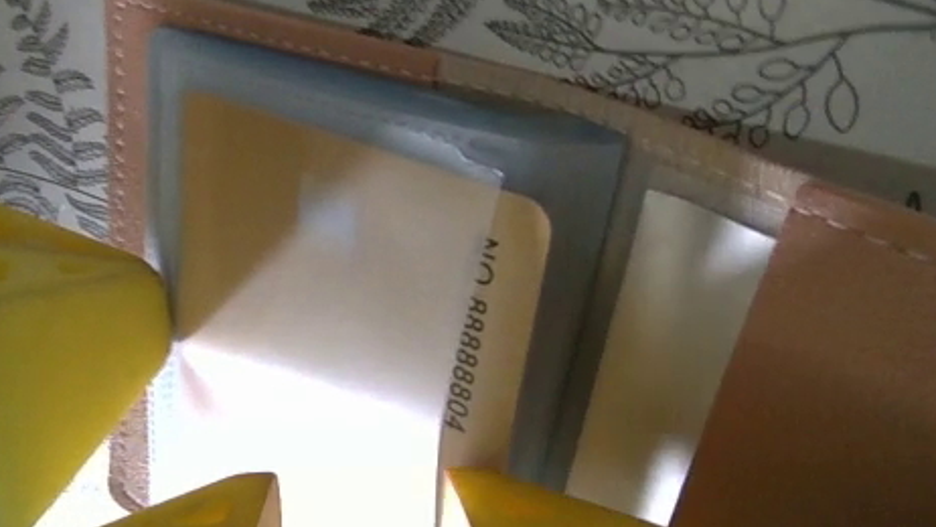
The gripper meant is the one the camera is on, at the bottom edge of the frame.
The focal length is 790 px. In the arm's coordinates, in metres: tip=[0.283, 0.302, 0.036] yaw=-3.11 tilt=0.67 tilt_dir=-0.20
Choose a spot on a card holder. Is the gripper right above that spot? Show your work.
Card holder: pixel (843, 461)
Where the gripper would land: (403, 471)
Offset right in the image ≈ 0.045 m
Offset up in the image ≈ 0.014 m
Image right, in the arm's axes = (cos(yaw), sin(yaw)) = (cos(-3.11), sin(-3.11)) = (-1.000, -0.032)
Image up, in the arm's axes = (-sin(yaw), cos(yaw)) = (0.032, -1.000)
Move = offset right * image right + offset up * image up = 0.045 * (-1.000, -0.032) + 0.014 * (0.032, -1.000) = (-0.045, -0.015) m
Goal = tip + move = (0.283, 0.302) + (-0.045, -0.015) = (0.238, 0.287) m
Distance to move = sqrt((-0.045)^2 + (-0.015)^2) = 0.047 m
Lined up (within 0.02 m)? 0.047 >= 0.02, so no
